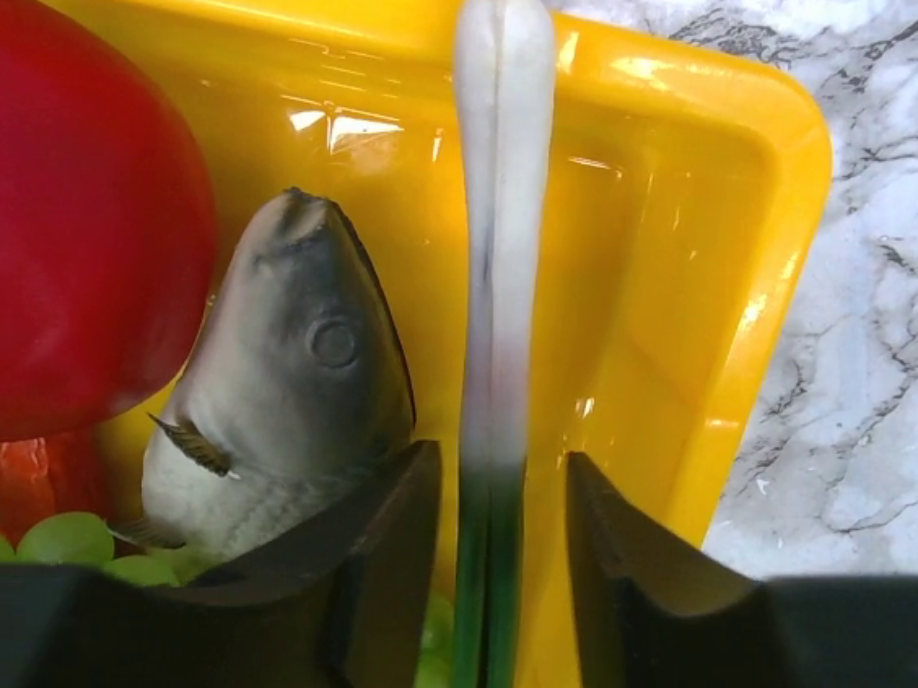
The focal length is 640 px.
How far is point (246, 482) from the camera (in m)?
0.14
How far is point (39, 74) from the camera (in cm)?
9.8
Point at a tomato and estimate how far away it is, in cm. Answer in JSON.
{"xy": [106, 195], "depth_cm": 10.3}
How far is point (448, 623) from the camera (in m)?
0.19
